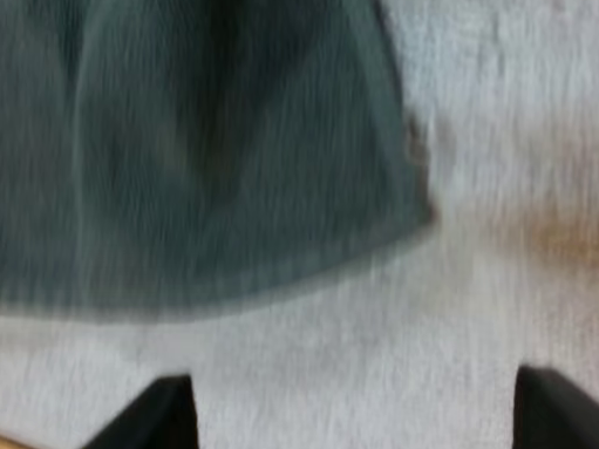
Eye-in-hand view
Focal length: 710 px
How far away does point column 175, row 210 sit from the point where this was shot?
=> Around 28.2 centimeters
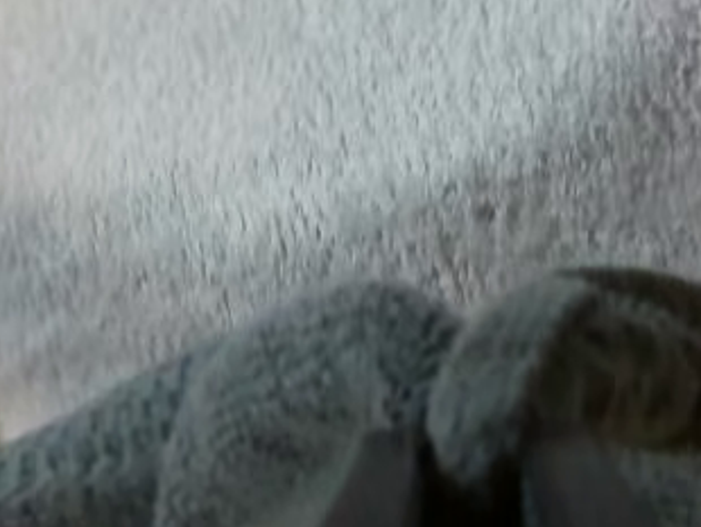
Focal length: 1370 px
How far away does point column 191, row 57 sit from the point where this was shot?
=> Around 35.3 centimeters
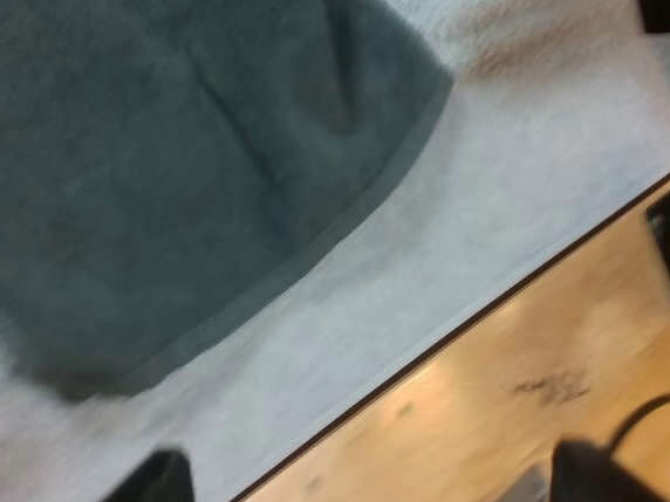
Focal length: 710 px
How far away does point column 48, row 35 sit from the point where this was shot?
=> Around 32.9 centimeters
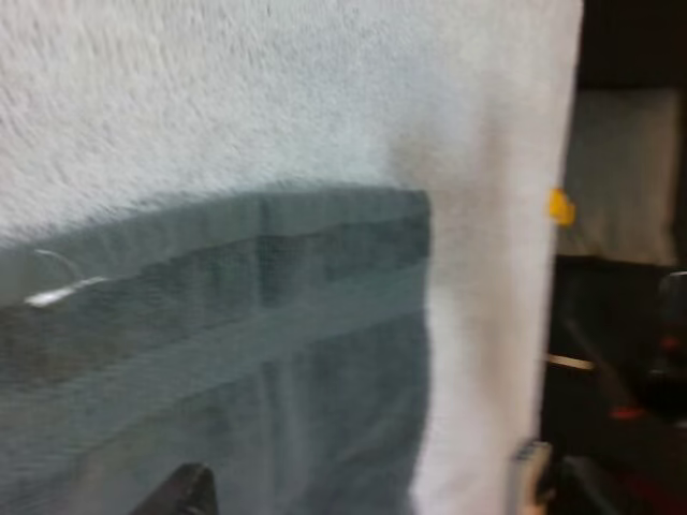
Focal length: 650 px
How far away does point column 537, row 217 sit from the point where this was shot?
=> Around 64.3 centimeters
